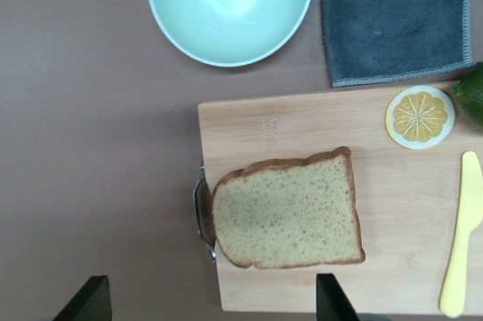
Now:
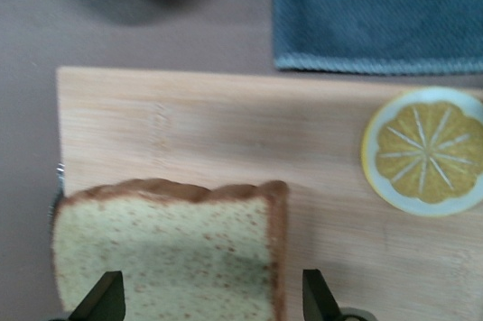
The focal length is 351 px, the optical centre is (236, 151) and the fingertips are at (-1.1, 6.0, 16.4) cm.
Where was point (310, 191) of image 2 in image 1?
[360, 149]
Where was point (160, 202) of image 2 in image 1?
[283, 169]
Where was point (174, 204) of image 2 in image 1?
[291, 169]
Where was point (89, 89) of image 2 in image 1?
[221, 114]
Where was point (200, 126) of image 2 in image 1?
[295, 124]
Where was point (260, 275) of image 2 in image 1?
[344, 196]
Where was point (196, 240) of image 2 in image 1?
[306, 186]
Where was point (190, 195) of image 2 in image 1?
[298, 163]
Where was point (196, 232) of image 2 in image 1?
[306, 181]
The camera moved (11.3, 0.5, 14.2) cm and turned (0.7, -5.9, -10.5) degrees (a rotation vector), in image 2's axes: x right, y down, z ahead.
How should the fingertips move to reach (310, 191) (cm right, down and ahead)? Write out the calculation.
In image 1: (360, 149)
Lens distortion: small
Corrected for the turn = (360, 149) rotated by (-0.7, 5.9, 10.5) degrees = (400, 180)
Parallax in x = 400 - 310 = 90 px
Pixels from centre = 400 - 236 = 164 px
Depth = (focal length * move right - pixels from centre * move ahead) / parallax = (351 * 11.3 - 164 * 14.2) / 90 = (3966.3 - 2328.8) / 90 = 1637.5 / 90 = 18.2 cm
Right of the camera = (x - centre x) * depth / focal length = (310 - 236) * 18.2 / 351 = 3.8 cm
Down from the camera = (y - centre y) * depth / focal length = (191 - 151) * 18.2 / 351 = 2.1 cm
Offset = (right, down, depth) - fingertips = (3.8, 2.1, 18.2) - (-1.1, 6.0, 16.4) = (4.9, -3.9, 1.8) cm
If I closed now, would that point be between the fingertips? no
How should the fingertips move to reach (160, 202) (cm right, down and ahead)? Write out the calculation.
In image 1: (283, 169)
Lens distortion: small
Corrected for the turn = (283, 169) rotated by (-0.7, 5.9, 10.5) degrees = (316, 185)
Parallax in x = 316 - 160 = 156 px
Pixels from centre = 316 - 236 = 80 px
Depth = (focal length * move right - pixels from centre * move ahead) / parallax = (351 * 11.3 - 80 * 14.2) / 156 = (3966.3 - 1136) / 156 = 2830.3 / 156 = 18.1 cm
Right of the camera = (x - centre x) * depth / focal length = (160 - 236) * 18.1 / 351 = -3.9 cm
Down from the camera = (y - centre y) * depth / focal length = (202 - 151) * 18.1 / 351 = 2.6 cm
Offset = (right, down, depth) - fingertips = (-3.9, 2.6, 18.1) - (-1.1, 6.0, 16.4) = (-2.8, -3.4, 1.7) cm
If I closed now, would that point be between the fingertips? no
